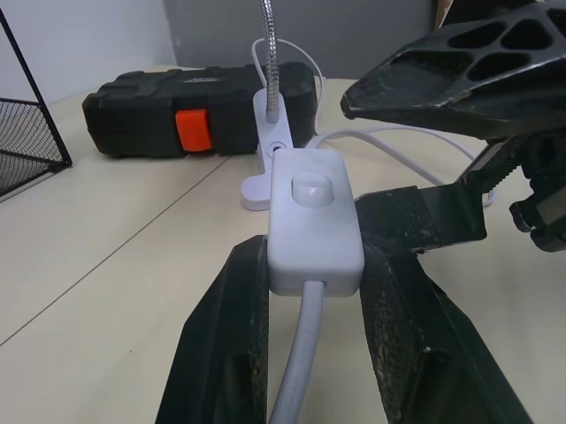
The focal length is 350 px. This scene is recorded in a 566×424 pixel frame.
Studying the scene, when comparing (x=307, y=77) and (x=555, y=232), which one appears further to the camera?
(x=307, y=77)

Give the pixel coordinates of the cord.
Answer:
(296, 372)

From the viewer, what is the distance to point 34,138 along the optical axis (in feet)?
1.207

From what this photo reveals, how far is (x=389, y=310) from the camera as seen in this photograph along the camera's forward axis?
69 millimetres

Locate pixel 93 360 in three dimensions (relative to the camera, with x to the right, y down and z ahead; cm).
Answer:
(-10.3, 8.0, 18.6)

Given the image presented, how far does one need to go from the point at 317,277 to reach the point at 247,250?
0.018 metres

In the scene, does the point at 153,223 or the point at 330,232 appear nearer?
the point at 330,232

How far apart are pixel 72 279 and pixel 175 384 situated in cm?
22.0

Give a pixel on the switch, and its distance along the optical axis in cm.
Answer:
(311, 220), 9.2 cm

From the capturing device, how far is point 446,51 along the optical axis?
0.072 metres

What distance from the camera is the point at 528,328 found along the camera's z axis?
0.183 m

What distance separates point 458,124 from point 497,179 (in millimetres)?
84

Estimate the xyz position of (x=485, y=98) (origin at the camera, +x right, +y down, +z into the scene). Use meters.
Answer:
(0.040, -0.023, 0.068)

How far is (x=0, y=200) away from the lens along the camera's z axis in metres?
0.321

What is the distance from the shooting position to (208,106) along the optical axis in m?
0.329

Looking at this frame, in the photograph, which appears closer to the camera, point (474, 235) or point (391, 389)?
point (391, 389)

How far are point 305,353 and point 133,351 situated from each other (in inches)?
5.88

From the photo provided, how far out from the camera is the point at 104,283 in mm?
231

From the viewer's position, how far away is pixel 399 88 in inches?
3.11
